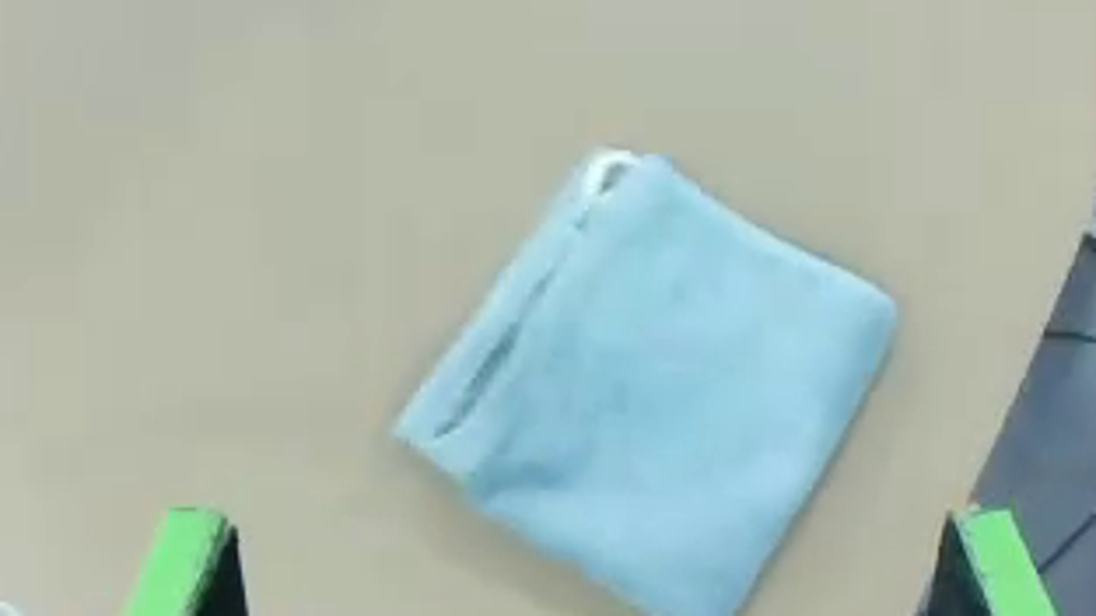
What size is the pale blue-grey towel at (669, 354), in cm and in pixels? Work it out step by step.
Actual size ≈ 18.9 cm
Endpoints: (546, 551), (751, 224)
Apparent size = √((751 - 546)² + (551 - 224)²) = 386 px
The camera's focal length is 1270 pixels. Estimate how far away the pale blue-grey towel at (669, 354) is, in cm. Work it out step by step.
Distance = focal length × actual size / apparent size = 1270 × 18.9 / 386 = 62.2 cm
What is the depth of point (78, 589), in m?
0.586
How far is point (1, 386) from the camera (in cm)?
61.8
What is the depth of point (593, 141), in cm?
65.7
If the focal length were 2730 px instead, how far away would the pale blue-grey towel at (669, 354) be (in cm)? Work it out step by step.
Distance = focal length × actual size / apparent size = 2730 × 18.9 / 386 = 133.7 cm
